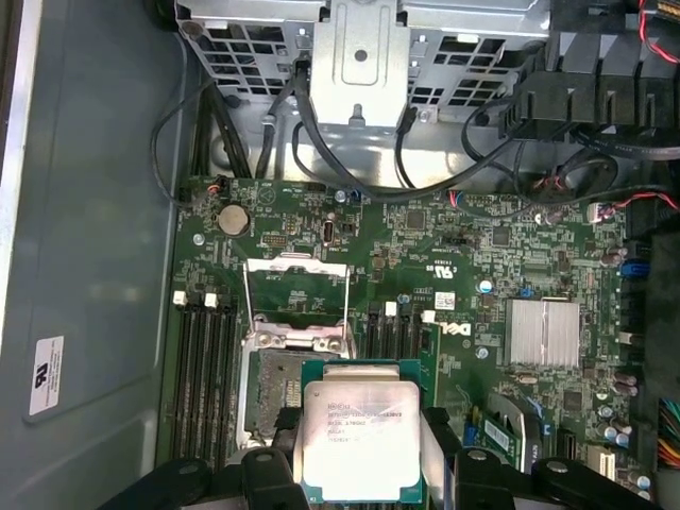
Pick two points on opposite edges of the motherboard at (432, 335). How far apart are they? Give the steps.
True size ≈ 30.1 cm
Edges: (168, 318), (619, 348)
Size in the image = √((619 − 168)² + (348 − 318)²) = 452 px
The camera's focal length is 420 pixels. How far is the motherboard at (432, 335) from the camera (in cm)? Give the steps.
Depth = focal length × true size / size in the image = 420 × 30.1 / 452 = 28.0 cm
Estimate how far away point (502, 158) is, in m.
0.287
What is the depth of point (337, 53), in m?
0.210
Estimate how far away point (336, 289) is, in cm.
28.3
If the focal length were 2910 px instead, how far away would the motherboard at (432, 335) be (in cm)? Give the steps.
Depth = focal length × true size / size in the image = 2910 × 30.1 / 452 = 193.8 cm
